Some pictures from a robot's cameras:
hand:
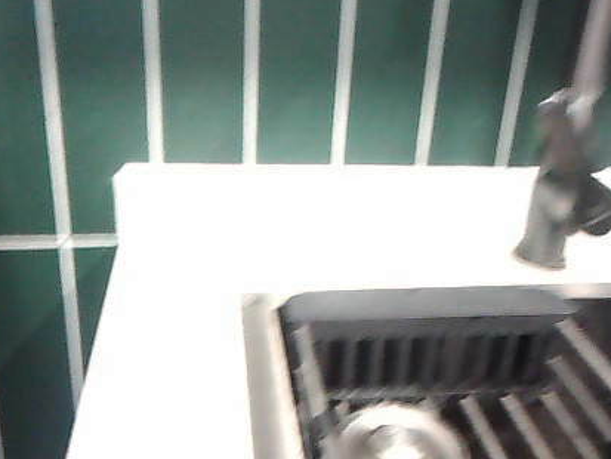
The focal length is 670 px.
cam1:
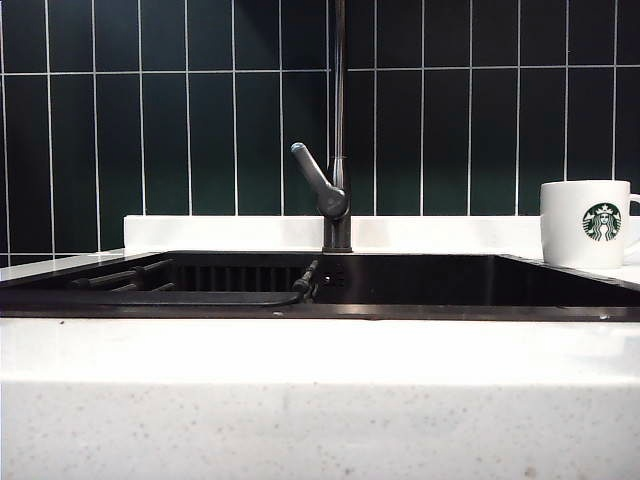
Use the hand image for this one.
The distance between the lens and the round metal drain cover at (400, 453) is 16.4 inches.
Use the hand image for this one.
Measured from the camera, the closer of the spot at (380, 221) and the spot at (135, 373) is the spot at (135, 373).
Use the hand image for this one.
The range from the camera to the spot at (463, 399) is 19.5 inches.
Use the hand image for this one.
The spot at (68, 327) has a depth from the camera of 24.0 inches.
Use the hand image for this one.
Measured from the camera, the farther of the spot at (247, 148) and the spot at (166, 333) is the spot at (247, 148).
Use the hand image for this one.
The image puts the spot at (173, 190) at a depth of 22.3 inches.
